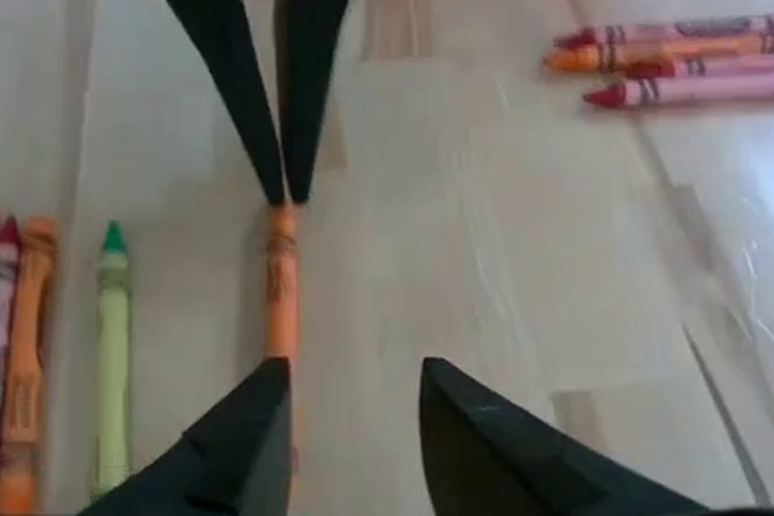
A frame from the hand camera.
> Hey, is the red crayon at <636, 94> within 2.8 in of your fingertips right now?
no
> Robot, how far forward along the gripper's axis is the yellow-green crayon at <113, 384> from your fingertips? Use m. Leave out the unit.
0.042
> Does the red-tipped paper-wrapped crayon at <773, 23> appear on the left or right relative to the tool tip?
right
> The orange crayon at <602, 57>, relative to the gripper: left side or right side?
right
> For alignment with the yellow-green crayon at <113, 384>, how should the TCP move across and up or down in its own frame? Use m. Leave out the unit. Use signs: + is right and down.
[-0.062, 0.023]
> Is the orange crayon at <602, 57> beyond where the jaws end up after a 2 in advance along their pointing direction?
yes
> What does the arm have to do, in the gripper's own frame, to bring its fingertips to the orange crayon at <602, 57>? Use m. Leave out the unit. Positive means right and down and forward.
[0.094, -0.057, 0.134]
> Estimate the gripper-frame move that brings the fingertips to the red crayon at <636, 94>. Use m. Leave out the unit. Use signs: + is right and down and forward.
[0.101, -0.045, 0.121]
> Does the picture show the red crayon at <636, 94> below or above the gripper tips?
above
